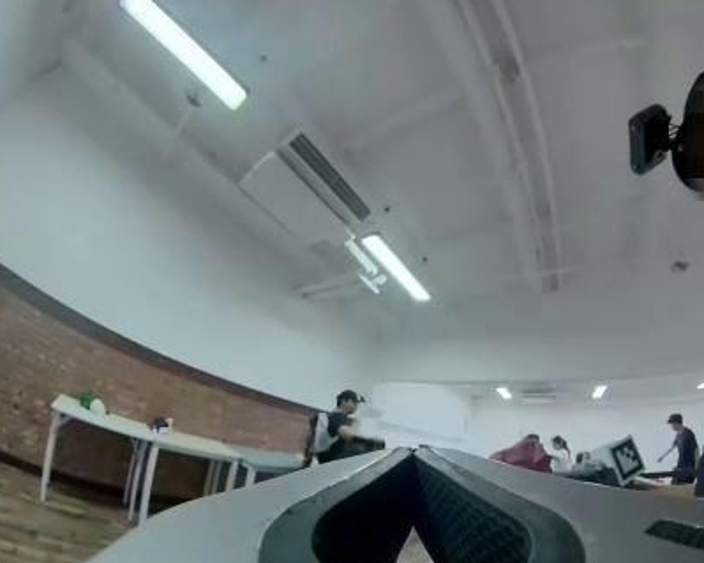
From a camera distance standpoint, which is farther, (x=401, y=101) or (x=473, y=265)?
(x=473, y=265)

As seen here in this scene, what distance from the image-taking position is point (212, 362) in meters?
2.770

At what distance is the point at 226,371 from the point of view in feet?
9.393

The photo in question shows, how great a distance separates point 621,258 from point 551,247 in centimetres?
109.5

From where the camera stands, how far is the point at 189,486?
7.363ft

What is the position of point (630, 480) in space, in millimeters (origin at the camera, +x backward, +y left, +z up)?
(-171, -358, -258)

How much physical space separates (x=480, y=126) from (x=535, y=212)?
3.348 ft

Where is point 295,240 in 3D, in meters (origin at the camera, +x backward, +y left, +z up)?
(-3.405, 0.706, 0.509)

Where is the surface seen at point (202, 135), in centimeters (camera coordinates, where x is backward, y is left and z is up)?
(-250.4, 153.4, 147.8)

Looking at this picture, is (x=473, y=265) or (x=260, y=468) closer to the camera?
(x=260, y=468)

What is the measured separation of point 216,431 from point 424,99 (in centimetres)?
385.3

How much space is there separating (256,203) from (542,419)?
5.093 metres

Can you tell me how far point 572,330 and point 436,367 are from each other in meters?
2.066

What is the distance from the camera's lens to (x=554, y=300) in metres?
3.053

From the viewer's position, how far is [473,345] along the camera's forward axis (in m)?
3.586

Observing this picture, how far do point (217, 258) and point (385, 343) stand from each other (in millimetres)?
3030

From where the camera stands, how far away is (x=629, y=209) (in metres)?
1.888

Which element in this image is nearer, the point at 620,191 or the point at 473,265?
the point at 620,191

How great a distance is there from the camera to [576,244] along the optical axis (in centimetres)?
251.8

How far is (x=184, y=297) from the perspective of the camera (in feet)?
8.865

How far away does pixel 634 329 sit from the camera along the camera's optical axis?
216.3 centimetres
